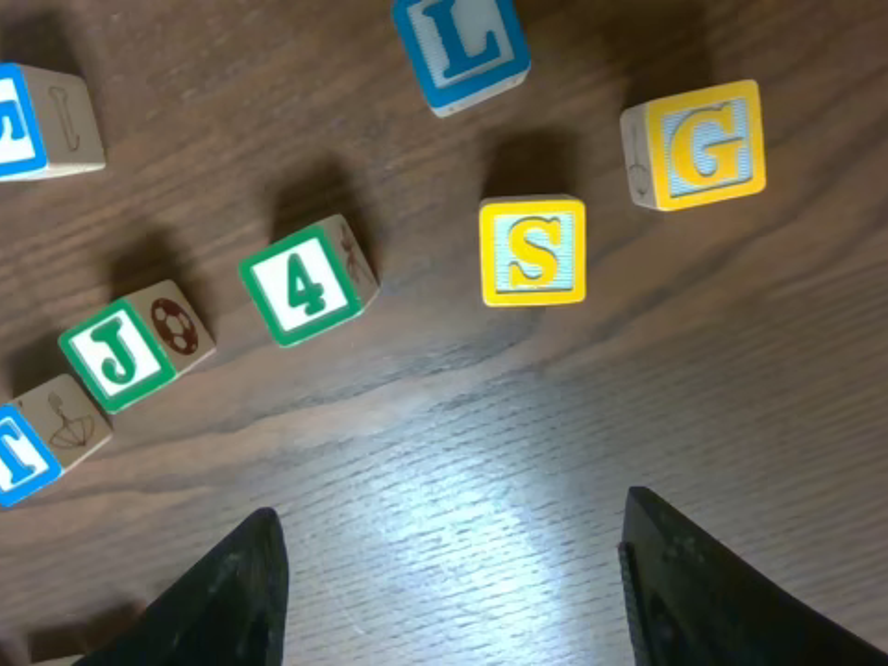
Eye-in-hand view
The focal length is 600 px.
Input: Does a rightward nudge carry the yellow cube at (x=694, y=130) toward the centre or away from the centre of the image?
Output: away from the centre
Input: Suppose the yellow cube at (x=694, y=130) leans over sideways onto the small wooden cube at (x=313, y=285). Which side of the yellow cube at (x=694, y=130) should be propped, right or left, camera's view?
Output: left
